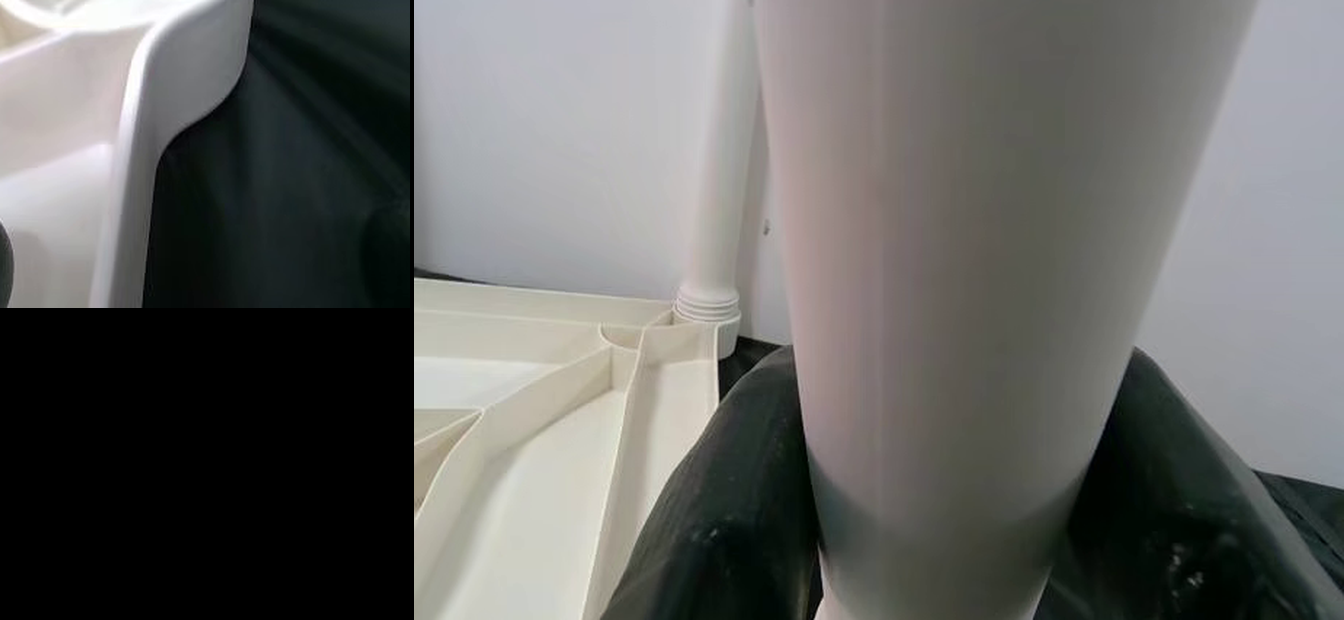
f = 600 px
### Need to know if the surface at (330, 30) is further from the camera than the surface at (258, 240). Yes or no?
yes

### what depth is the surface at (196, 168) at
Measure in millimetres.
around 131 mm

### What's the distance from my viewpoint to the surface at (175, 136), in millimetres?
around 136 mm

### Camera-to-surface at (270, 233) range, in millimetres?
around 119 mm

